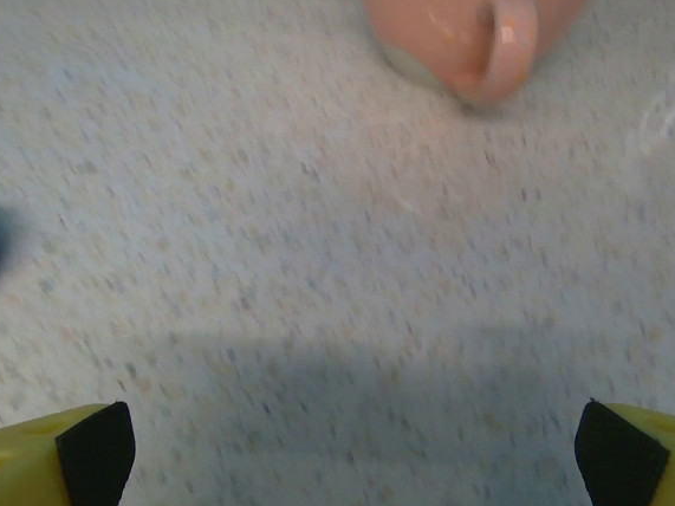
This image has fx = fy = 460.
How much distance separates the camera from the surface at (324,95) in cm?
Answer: 24.2
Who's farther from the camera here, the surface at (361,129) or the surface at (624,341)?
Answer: surface at (361,129)
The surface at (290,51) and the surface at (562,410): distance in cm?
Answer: 22.7
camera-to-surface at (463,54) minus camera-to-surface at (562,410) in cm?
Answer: 5.9
